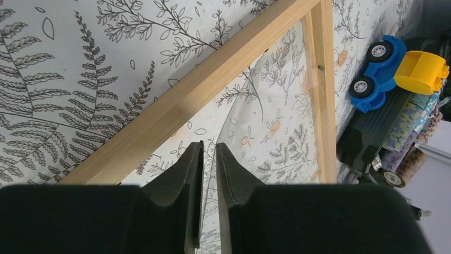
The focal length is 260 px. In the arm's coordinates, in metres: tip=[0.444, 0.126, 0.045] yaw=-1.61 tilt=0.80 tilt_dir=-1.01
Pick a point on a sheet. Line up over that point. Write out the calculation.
Sheet: at (83, 37)
Going straight down, the gripper lands at: (180, 126)
Gap right in the picture ~ -0.047 m
Gap up in the picture ~ 0.062 m
Picture right, in the arm's axes = (cos(yaw), sin(yaw)) = (cos(-1.61), sin(-1.61)) = (-0.039, -0.999)
Picture up, in the arm's axes = (-sin(yaw), cos(yaw)) = (0.999, -0.039)
Move = gap right * picture right + gap up * picture up = -0.047 * (-0.039, -0.999) + 0.062 * (0.999, -0.039) = (0.064, 0.045) m
Goal = tip + move = (0.444, 0.126) + (0.064, 0.045) = (0.508, 0.171) m
Distance to move = sqrt(0.064**2 + 0.045**2) = 0.078 m
Lined up already (within 0.02 m)? 0.078 >= 0.02, so no
